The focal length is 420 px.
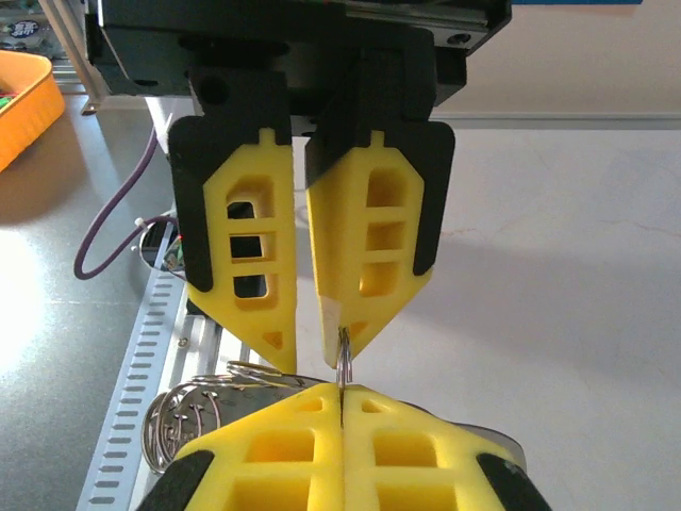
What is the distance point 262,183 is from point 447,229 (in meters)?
0.421

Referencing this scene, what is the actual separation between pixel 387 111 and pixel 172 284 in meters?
0.395

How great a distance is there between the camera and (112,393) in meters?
0.369

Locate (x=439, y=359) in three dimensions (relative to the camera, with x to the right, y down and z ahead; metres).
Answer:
(0.095, 0.097, 0.392)

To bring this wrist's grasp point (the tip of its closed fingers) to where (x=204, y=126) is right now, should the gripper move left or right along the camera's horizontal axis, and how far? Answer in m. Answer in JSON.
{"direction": "left", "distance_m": 0.029}

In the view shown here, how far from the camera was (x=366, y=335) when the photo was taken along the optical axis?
0.383ft

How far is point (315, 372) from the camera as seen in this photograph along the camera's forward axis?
0.383 m

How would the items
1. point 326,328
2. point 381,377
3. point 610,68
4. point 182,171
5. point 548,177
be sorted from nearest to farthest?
point 182,171, point 326,328, point 381,377, point 548,177, point 610,68

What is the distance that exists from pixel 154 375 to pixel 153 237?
0.555 ft

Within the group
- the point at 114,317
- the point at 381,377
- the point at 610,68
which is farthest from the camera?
the point at 610,68

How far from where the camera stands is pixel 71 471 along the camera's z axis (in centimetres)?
33.1

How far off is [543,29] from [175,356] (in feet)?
2.136

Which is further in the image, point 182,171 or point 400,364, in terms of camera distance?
point 400,364

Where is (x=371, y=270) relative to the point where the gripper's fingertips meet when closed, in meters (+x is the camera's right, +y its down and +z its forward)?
(0.008, -0.029, 0.024)

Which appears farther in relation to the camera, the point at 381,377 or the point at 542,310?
the point at 542,310

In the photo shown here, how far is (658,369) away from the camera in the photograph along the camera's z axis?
0.388 metres

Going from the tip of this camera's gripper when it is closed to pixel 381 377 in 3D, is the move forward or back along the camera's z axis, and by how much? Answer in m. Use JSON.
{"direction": "forward", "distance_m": 0.287}

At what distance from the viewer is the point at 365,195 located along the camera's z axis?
104 millimetres

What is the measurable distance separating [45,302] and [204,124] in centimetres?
44.0

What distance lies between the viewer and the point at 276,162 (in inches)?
3.70

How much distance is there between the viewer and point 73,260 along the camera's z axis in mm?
457

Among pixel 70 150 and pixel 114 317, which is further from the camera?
pixel 70 150

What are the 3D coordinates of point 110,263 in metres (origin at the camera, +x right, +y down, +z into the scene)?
(-0.246, 0.009, 0.447)

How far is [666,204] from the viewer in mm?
520

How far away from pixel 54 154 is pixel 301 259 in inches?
15.31

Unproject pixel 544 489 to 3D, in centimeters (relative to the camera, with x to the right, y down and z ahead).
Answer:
(16.2, 18.4, 32.6)

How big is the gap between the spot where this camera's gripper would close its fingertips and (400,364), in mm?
308
